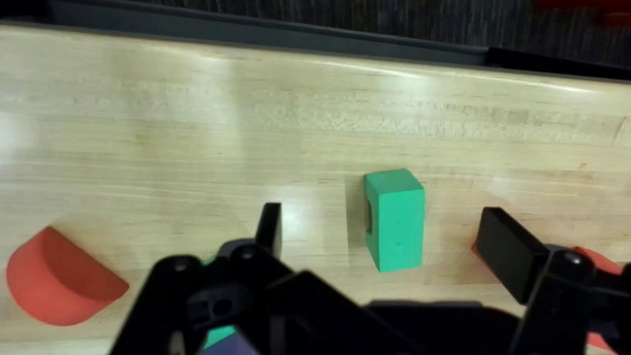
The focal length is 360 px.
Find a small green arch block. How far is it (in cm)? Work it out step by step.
Location: (400, 229)
Edge pixels: (393, 169), (398, 269)
Apparent span = sqrt((398 - 393)^2 + (269 - 169)^2) = 100 px
Actual span ≈ 8.2 cm
Distance = focal length * actual span / apparent span = 360 * 8.2 / 100 = 29.5 cm
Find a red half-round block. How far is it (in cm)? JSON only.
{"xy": [62, 281], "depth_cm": 25.9}
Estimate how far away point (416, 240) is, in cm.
28.9
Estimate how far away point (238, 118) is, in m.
0.262
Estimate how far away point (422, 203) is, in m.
0.275
